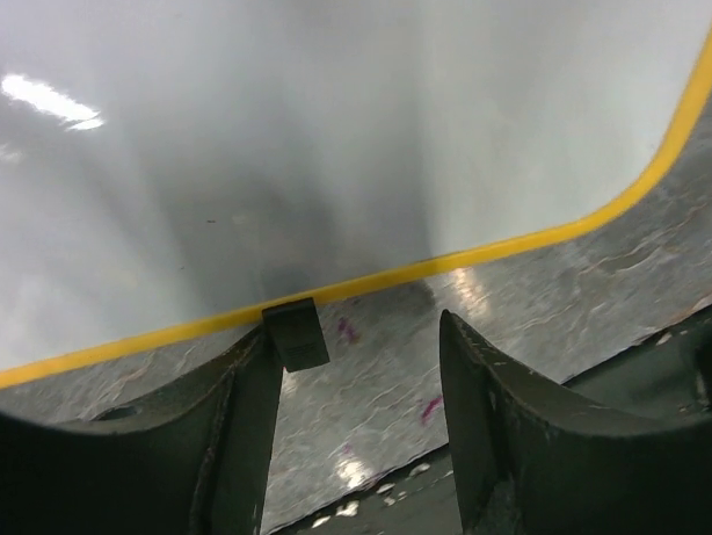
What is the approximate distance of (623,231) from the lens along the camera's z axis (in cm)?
15.7

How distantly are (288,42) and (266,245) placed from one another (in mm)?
60

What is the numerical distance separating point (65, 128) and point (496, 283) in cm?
14.2

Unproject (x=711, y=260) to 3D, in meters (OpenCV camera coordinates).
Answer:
(0.132, -0.003, 0.164)

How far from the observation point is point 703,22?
14.1cm

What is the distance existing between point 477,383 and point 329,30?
0.344ft

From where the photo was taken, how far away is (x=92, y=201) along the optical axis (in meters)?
0.137

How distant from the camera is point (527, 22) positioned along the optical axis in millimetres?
135

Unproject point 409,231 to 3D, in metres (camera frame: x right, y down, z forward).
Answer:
(0.018, -0.012, 0.149)

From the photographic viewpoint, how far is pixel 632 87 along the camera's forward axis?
144mm

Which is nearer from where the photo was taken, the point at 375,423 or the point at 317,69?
the point at 317,69

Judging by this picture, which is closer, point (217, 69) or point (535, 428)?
point (535, 428)

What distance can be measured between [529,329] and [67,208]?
0.514ft

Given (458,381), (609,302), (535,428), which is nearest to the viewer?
(535,428)

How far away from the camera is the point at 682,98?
146mm

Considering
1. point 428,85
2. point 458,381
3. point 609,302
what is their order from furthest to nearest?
point 609,302
point 428,85
point 458,381

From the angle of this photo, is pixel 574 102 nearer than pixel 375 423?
Yes

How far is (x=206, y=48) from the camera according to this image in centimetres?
12.9

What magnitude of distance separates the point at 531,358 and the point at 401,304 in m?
0.055

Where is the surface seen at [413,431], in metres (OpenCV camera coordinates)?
(0.022, 0.061, 0.170)

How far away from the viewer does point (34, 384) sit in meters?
0.150

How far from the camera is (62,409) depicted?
6.04 inches
